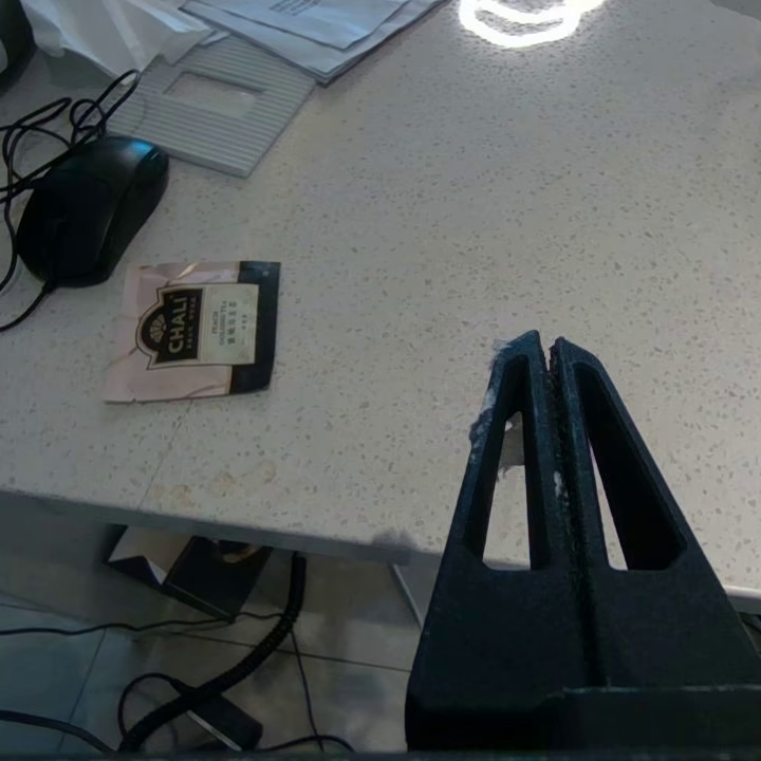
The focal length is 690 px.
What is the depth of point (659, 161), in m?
0.456
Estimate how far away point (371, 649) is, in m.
1.117
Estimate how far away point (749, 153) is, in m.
0.459
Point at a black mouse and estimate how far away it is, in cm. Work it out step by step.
Location: (94, 197)
Endpoints: (39, 277), (132, 139)
Apparent size = sqrt((132 - 39)^2 + (277 - 139)^2) = 166 px
Physical size: about 10.5 cm
Depth = focal length * physical size / apparent size = 690 * 10.5 / 166 = 43.6 cm
